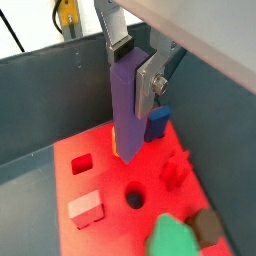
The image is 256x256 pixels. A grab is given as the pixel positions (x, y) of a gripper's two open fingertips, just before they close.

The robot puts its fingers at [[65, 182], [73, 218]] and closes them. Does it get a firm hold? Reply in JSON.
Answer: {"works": false, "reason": "finger_hits_object"}

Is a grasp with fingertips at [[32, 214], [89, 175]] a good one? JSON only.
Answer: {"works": false, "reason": "misses"}

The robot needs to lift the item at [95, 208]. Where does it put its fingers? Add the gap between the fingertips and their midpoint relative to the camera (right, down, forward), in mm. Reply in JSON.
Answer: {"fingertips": [[58, 234], [115, 193]], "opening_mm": 86, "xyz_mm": [-52, 91, 222]}

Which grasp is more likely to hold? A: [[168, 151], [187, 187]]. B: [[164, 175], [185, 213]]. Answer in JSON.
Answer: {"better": "A", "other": "finger_hits_object"}

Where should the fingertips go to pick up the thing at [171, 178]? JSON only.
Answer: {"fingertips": [[160, 157], [190, 186]]}

